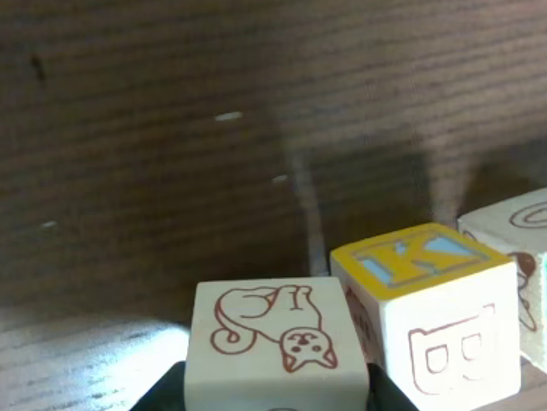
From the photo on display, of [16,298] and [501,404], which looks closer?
[16,298]

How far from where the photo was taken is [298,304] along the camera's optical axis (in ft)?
0.30

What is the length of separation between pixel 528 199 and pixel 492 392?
0.05 metres

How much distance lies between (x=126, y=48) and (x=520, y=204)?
9.8 cm

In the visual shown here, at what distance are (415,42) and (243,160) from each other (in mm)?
47

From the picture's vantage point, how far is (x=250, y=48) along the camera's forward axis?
100mm

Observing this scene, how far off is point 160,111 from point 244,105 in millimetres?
18

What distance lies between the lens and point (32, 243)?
10.0 centimetres

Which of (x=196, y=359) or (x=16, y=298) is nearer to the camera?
(x=196, y=359)

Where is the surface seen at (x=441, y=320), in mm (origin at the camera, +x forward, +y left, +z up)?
(89, -32, -22)

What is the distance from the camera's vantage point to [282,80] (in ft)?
0.34

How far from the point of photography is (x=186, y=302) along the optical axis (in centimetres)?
10.9

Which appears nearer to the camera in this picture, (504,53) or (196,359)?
(196,359)

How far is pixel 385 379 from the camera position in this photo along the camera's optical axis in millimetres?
82

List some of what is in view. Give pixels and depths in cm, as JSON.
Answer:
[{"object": "blue-lettered block", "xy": [433, 323], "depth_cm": 8.9}, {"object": "cream block", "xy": [277, 379], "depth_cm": 7.4}]

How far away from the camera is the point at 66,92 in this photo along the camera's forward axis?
0.09 meters

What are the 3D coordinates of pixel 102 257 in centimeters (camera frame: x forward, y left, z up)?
(10.3, 3.8, -1.2)

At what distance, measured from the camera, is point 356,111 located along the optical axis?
4.23 inches
